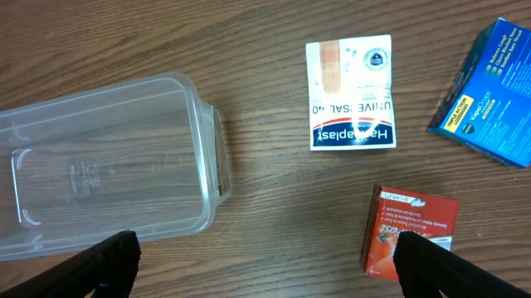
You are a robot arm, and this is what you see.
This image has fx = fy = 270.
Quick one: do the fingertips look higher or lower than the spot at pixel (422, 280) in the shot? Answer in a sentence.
In the shot, the fingertips appear higher than the spot at pixel (422, 280).

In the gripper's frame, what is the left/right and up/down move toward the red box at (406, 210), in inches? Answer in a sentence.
The sideways and vertical offset from the gripper's axis to the red box at (406, 210) is 5.3 inches right and 3.4 inches down.

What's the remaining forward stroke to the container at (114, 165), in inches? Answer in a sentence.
In the gripper's forward direction, the gap from the tips to the container at (114, 165) measures 8.8 inches.

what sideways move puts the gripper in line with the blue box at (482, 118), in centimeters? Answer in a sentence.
The sideways correction needed to align the end effector with the blue box at (482, 118) is 19.8 centimeters right.

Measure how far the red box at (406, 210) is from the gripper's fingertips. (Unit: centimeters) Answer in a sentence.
From the end effector fingertips to the red box at (406, 210) it is 20.7 centimeters.

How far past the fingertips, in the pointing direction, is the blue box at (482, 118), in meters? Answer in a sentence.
The gripper's remaining advance to be level with the blue box at (482, 118) is 0.161 meters.

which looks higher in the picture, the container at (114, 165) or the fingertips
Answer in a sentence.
In the picture, the container at (114, 165) appears higher than the fingertips.

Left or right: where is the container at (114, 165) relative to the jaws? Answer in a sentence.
To bring the tool in line with the container at (114, 165), nudge it left.

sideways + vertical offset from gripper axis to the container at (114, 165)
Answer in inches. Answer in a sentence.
The in-plane displacement from the gripper axis to the container at (114, 165) amounts to 7.4 inches left and 3.5 inches down.

